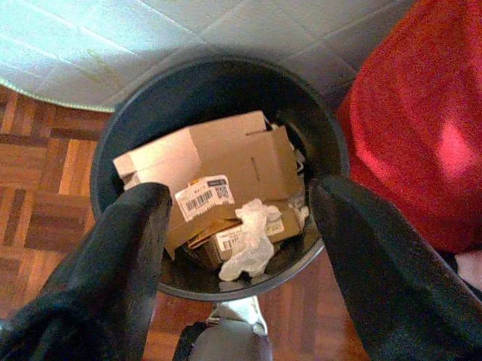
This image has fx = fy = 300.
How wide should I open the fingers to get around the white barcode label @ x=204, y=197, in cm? 5 cm.
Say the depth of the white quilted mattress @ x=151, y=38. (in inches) 15 in.
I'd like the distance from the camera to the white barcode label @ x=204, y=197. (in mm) 441 mm.
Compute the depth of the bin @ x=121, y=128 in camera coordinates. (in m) 0.40 m.
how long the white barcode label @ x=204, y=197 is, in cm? 8 cm.
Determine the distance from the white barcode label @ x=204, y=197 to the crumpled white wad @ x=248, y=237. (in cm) 9 cm.
